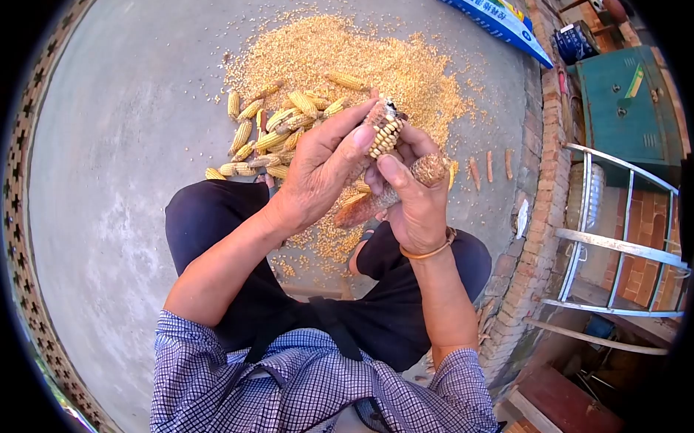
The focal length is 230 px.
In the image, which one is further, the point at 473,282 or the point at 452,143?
the point at 452,143

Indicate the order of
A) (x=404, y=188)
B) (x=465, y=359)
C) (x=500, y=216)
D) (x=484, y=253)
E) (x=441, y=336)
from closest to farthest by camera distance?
(x=404, y=188) → (x=465, y=359) → (x=441, y=336) → (x=484, y=253) → (x=500, y=216)

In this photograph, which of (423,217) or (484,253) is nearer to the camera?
(423,217)

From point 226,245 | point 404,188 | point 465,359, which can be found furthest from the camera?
point 465,359

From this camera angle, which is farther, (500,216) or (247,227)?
(500,216)

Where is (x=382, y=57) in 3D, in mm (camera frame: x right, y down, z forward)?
(127, -586, 682)

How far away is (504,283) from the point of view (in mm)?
941

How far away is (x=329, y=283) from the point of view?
79.6cm

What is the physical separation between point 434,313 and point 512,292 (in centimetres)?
99.5

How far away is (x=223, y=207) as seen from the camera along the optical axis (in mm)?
286

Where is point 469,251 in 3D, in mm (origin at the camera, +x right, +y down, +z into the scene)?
(203, 59, 338)

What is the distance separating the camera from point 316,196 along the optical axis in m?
0.183

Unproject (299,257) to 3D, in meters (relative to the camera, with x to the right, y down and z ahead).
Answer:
(-0.164, 0.140, 0.759)

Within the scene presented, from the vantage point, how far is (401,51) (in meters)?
0.675

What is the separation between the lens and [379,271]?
54.2 centimetres

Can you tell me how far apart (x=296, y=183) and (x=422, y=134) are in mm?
125

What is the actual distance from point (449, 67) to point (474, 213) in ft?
2.071

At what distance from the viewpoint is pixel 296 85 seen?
65.7cm

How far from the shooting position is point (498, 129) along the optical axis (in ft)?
2.643

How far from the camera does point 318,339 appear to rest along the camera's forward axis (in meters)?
0.346

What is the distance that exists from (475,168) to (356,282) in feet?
2.126

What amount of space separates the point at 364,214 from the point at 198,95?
77.9cm

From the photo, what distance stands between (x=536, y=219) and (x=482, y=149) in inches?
19.14
